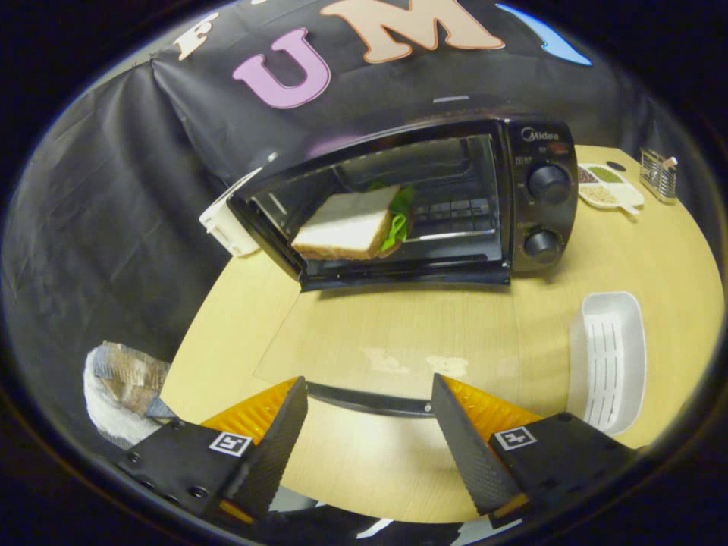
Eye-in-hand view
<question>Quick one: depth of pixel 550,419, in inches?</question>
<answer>2.3</answer>
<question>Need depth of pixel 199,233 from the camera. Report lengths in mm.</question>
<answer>703</answer>
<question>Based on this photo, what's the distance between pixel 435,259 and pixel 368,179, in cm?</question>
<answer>24.0</answer>
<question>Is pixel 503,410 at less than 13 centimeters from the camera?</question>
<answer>Yes.</answer>
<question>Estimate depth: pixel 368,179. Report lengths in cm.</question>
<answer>40.9</answer>
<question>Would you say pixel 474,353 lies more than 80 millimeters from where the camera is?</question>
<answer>Yes.</answer>
